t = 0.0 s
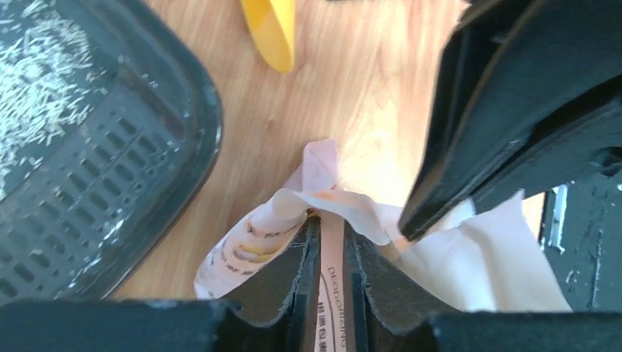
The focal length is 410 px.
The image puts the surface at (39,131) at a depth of 290 millimeters.
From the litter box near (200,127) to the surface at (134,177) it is 46 millimeters.
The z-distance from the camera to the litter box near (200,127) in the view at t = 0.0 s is 243 millimeters.
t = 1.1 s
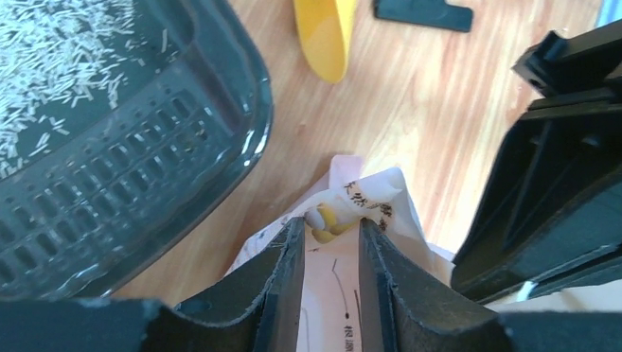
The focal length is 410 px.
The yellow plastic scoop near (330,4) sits 285 millimeters from the camera.
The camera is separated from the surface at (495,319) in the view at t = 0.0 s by 32 millimeters.
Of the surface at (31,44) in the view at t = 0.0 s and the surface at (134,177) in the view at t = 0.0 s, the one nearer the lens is the surface at (134,177) in the view at t = 0.0 s.
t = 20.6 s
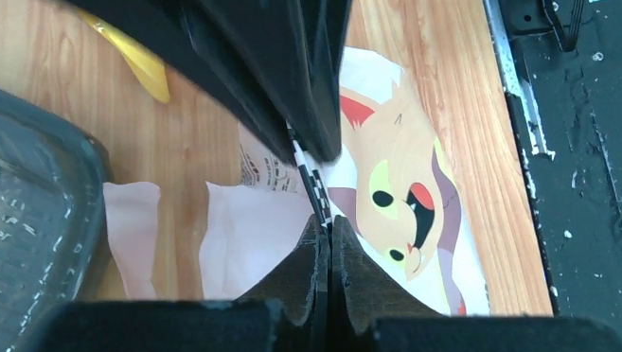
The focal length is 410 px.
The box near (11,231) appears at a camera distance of 252 millimeters.
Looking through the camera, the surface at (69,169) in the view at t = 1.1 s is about 208 millimeters away.
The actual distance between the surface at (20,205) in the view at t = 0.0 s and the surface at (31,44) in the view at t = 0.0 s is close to 136 millimeters.
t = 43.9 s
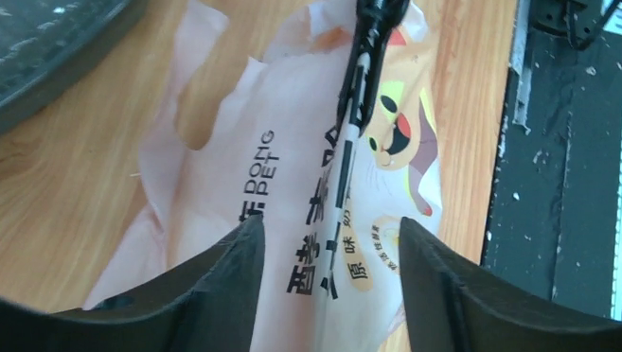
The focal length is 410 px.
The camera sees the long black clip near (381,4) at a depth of 171 millimeters.
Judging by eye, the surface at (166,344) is 63 millimeters from the camera.
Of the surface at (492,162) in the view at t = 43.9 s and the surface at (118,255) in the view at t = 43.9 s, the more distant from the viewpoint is the surface at (492,162) in the view at t = 43.9 s.
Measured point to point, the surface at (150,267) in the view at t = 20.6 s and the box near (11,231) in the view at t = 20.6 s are 91 millimeters apart.
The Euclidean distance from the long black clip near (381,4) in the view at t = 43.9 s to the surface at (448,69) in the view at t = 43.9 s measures 210 millimeters.
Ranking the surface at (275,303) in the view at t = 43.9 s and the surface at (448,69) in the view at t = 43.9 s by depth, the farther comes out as the surface at (448,69) in the view at t = 43.9 s.
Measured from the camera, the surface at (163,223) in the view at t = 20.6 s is 321 millimeters away.
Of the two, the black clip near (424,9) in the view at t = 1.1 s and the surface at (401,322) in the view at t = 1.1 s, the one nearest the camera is the surface at (401,322) in the view at t = 1.1 s.
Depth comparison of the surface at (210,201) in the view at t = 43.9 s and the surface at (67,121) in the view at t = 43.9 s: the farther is the surface at (67,121) in the view at t = 43.9 s.
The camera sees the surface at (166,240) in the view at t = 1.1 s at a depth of 223 millimeters.
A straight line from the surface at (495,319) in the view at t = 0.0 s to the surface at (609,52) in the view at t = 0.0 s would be 65 millimeters long.
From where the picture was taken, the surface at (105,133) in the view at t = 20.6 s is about 342 millimeters away.
